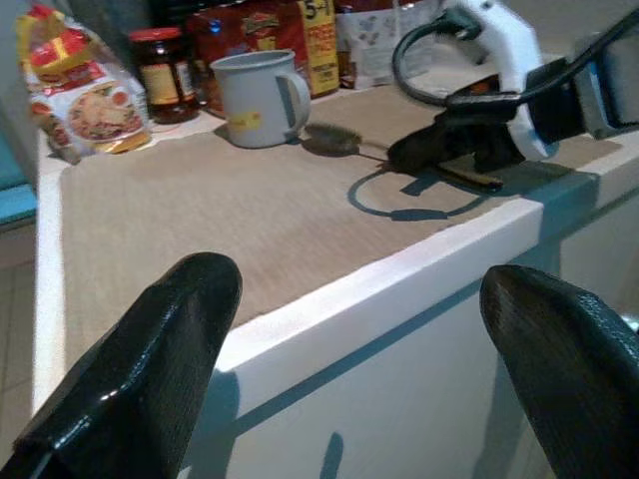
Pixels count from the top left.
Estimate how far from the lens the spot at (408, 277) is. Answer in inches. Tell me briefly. Maybe 9 inches.
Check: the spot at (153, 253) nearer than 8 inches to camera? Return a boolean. false
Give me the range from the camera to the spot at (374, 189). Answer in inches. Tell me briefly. Maybe 12 inches.
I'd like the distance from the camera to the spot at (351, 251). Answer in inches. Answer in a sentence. The spot at (351, 251) sits about 10 inches away.
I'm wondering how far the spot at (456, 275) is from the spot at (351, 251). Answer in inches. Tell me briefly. Best guess: 3 inches.
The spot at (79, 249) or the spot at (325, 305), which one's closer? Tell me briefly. Going with the spot at (325, 305).
